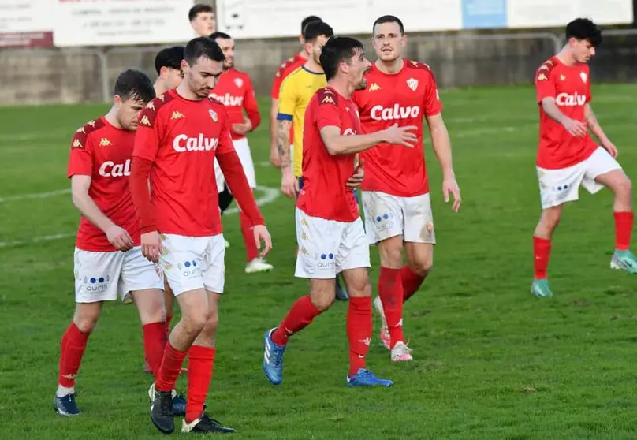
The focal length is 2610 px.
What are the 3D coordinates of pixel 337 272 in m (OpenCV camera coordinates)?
(0.12, 0.33, 16.48)

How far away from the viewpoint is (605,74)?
223ft

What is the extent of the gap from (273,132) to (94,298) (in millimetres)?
8666

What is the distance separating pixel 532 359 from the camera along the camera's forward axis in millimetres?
17547

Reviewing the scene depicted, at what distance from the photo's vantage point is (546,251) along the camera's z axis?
22703mm

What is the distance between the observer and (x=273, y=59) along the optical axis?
224ft

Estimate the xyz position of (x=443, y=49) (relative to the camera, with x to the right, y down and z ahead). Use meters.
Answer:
(3.26, -4.45, 68.12)

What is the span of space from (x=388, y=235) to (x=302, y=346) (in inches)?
60.9

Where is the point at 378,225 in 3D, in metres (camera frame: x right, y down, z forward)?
(0.42, 0.04, 18.25)

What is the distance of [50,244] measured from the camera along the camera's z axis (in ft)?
99.7

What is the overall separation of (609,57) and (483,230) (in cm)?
3753

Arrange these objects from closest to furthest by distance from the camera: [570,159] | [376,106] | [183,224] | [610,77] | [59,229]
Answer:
[183,224] → [376,106] → [570,159] → [59,229] → [610,77]

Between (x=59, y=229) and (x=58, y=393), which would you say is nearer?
(x=58, y=393)

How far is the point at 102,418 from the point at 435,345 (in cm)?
445

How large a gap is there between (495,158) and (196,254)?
28.8 m

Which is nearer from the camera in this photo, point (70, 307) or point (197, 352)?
point (197, 352)

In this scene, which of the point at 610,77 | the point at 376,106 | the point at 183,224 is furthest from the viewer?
the point at 610,77

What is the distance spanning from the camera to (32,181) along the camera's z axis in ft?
135

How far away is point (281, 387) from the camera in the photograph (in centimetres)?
1661

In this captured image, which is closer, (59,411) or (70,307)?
(59,411)

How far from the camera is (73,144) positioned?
1509cm

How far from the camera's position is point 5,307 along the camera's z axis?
23344mm

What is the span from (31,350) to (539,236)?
5429 mm
